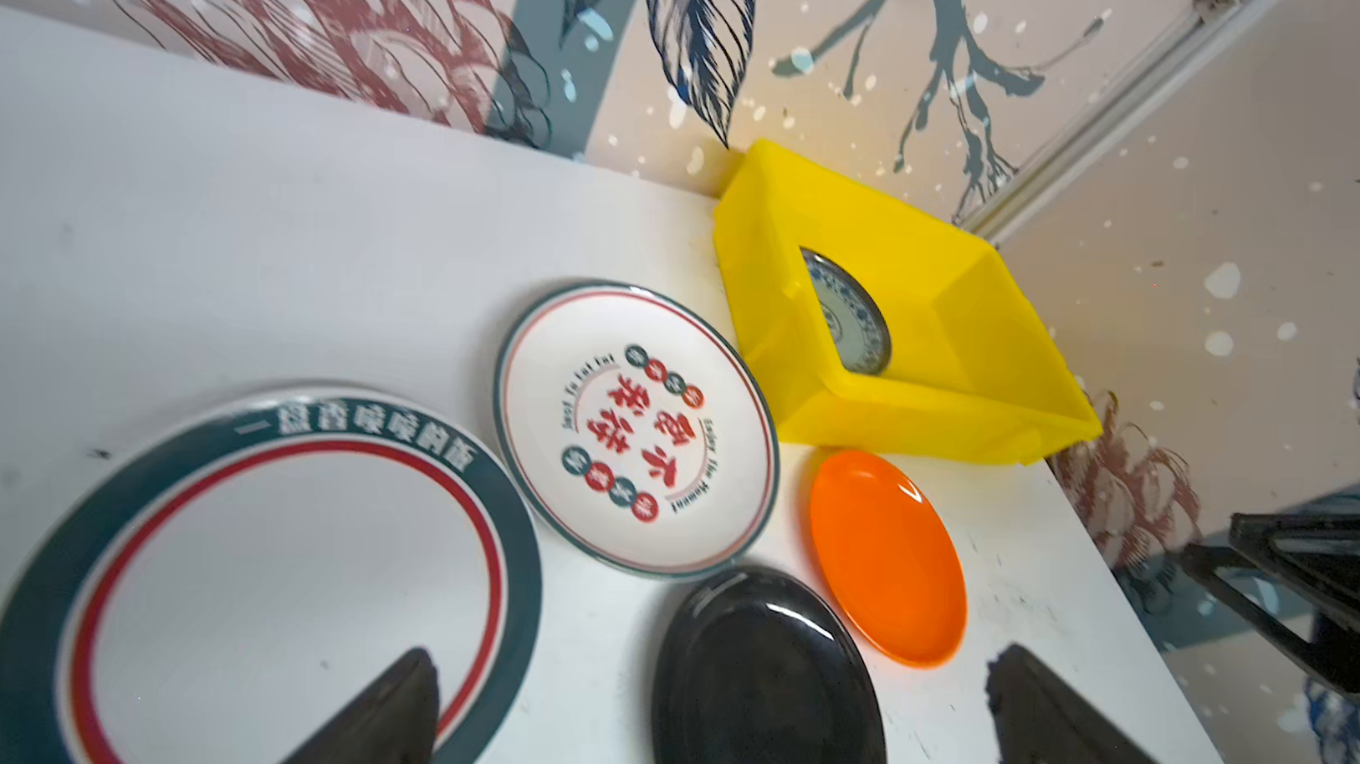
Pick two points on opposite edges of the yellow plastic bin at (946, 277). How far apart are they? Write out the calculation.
Physical size ≈ 38.5 cm
Edge pixels: (719, 265), (1095, 436)
Apparent size = √((1095 - 719)² + (436 - 265)²) = 413 px
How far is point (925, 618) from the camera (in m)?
0.421
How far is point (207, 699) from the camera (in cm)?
20.6
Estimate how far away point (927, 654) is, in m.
0.400
